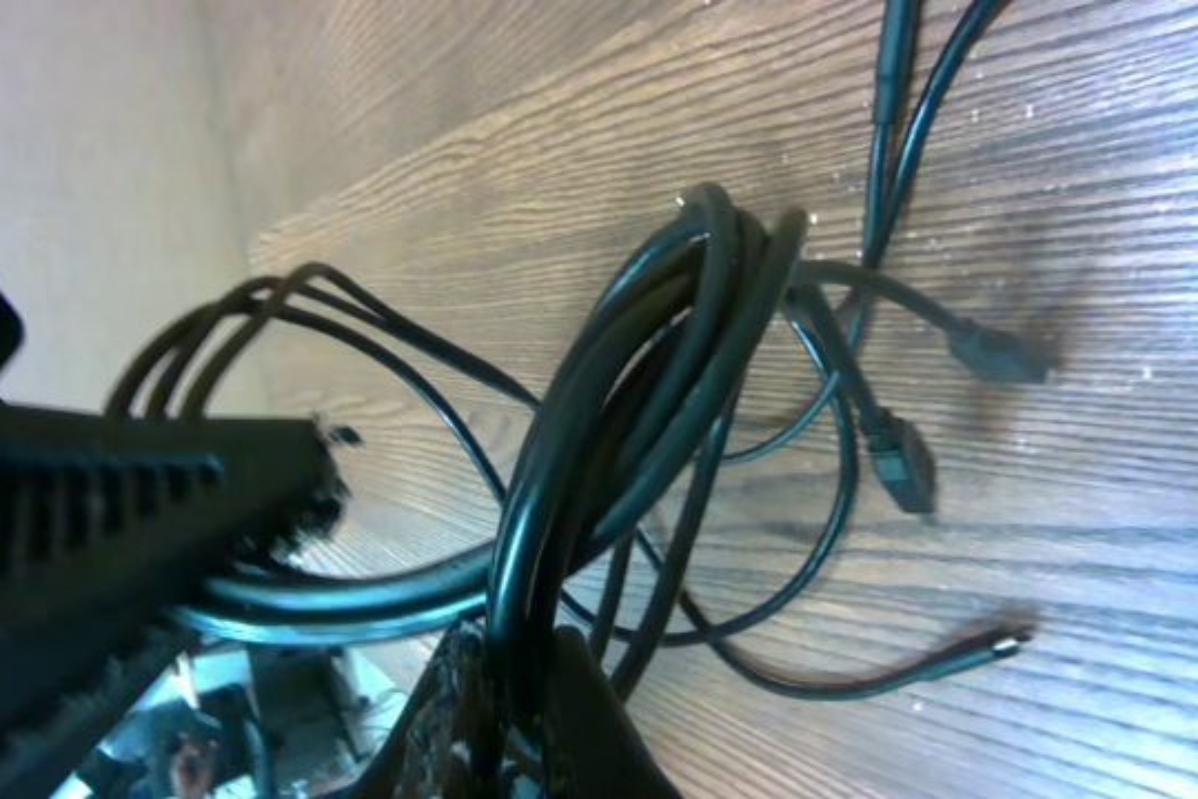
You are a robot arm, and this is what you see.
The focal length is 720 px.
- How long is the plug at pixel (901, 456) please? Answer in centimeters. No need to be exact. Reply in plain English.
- I'd guess 3 cm.
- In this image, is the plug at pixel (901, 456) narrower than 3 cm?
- yes
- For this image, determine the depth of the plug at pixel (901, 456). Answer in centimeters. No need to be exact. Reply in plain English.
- Depth: 22 cm.
